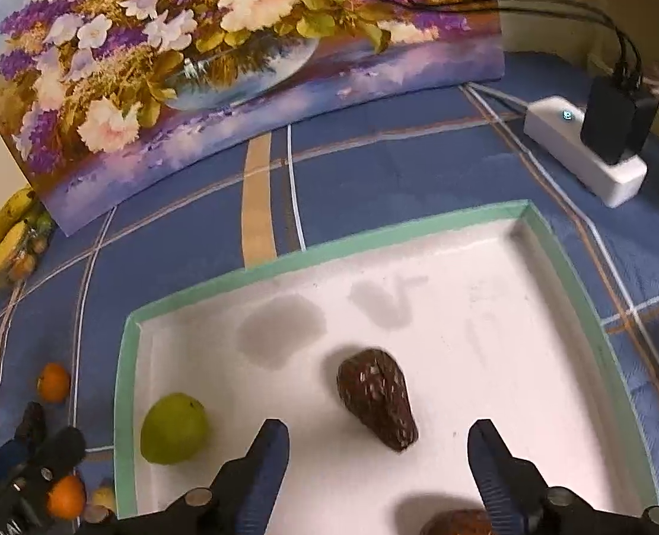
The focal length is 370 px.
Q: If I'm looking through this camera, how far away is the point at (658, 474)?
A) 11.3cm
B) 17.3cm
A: A
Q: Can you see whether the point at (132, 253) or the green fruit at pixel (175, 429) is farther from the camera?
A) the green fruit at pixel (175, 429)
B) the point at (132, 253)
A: B
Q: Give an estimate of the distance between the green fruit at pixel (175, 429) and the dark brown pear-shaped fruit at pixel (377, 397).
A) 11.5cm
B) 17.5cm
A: A
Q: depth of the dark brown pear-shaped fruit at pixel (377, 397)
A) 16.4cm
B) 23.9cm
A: A
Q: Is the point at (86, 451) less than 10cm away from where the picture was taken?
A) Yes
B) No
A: B
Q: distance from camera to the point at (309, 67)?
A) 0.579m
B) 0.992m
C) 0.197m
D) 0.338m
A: D
